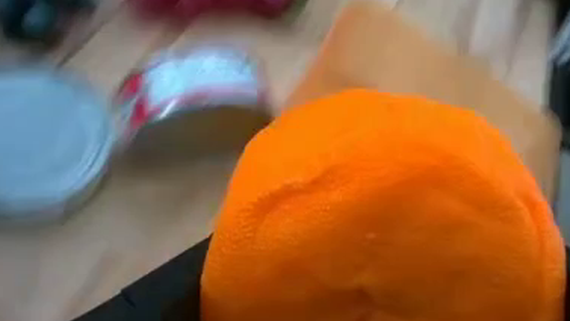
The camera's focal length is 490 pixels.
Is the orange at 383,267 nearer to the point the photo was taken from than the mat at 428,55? Yes.
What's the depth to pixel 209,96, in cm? About 25.1 centimeters.
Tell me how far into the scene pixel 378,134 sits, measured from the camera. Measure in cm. About 7.9 centimeters.
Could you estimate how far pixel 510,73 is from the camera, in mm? About 477 millimeters.
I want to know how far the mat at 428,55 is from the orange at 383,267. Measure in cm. About 31.0 centimeters.
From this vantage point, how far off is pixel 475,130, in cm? About 8.5 centimeters.
